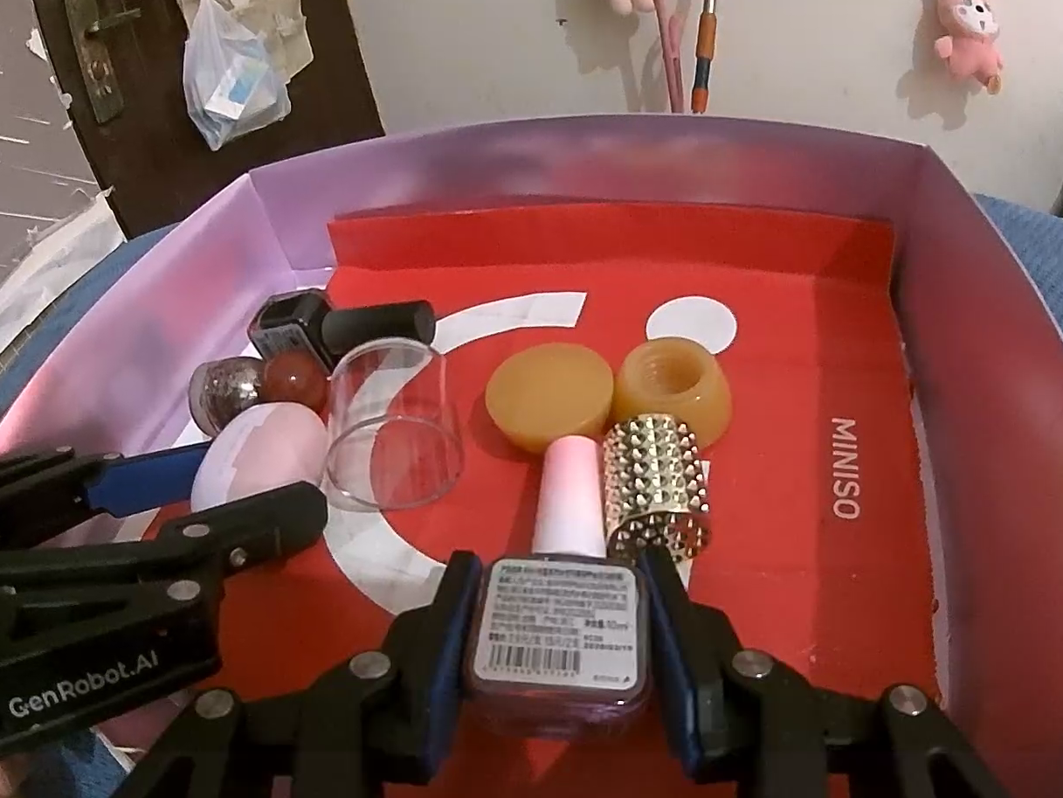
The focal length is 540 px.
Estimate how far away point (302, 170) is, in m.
0.222
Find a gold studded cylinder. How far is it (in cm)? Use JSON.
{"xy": [654, 482], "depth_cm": 12.7}
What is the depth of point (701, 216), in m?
0.188
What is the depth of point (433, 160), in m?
0.204
